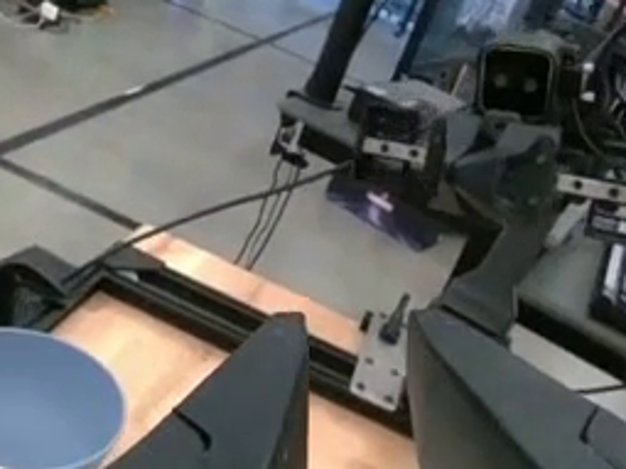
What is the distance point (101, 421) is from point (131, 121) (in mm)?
3116

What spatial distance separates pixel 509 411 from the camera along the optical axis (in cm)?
7.5

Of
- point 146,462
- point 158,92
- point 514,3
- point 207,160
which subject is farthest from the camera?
point 158,92

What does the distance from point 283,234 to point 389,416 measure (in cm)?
239.0

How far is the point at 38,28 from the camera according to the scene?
4202mm

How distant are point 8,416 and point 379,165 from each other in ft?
2.269

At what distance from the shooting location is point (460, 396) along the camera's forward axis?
83mm

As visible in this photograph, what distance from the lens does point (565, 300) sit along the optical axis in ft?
3.620

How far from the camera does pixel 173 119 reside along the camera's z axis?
12.379 ft

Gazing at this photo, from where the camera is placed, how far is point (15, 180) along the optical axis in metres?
2.711

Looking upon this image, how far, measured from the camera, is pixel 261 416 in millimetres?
74

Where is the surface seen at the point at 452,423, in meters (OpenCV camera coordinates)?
(0.015, 0.020, 0.086)

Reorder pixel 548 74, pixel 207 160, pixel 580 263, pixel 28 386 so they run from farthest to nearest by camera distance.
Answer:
pixel 207 160 → pixel 580 263 → pixel 28 386 → pixel 548 74

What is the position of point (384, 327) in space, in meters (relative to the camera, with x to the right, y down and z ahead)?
(0.081, 0.107, 0.936)

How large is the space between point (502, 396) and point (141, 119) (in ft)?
12.081

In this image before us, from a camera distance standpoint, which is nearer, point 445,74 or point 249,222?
point 445,74

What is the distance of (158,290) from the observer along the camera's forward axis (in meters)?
0.843

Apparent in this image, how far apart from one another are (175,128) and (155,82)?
603 mm

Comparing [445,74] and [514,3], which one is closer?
[445,74]

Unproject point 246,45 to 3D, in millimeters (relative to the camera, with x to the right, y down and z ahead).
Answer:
(-438, -1233, 5120)

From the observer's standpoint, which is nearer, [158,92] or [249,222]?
[249,222]

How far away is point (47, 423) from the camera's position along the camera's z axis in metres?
0.598

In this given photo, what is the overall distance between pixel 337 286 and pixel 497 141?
2.494 meters
